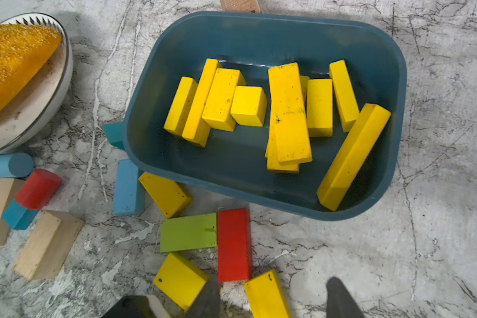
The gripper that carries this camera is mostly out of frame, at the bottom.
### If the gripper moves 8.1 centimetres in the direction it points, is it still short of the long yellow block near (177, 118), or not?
Yes

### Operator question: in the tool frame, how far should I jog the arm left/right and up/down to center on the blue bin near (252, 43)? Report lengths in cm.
Move 2.4 centimetres to the left and 5.4 centimetres up.

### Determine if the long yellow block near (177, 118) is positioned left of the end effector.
Yes

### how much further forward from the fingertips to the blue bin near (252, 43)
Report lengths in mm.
I'd say 238 millimetres.

